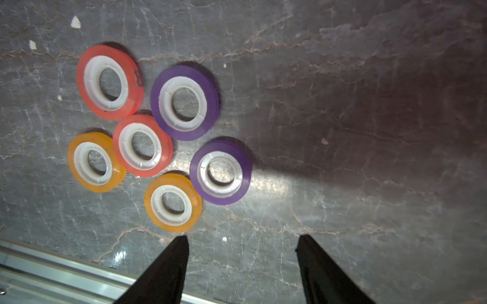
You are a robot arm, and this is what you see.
Seen from my wrist camera, is the red roll @ (141, 167) above or below my line, and how far?
=> Up 4 mm.
Should the end effector go left or right so it's aligned with the purple roll @ (178, 77)?
=> Left.
Relative to the gripper, how far over to the left or right is the red roll @ (141, 167)?
=> Left 92 mm.
Point the gripper at the purple roll @ (178, 77): going by the camera picture, up or down?
=> Up.
Is the purple roll @ (178, 77) beyond where the jaws end up after a 160 mm advance along their pointing direction? Write 1 for yes and 0 for no.
=> 0
Moving forward 40 mm along where it's aimed, does the hand stay short of the red roll @ (141, 167)? Write 1 for yes and 0 for no.
=> 1
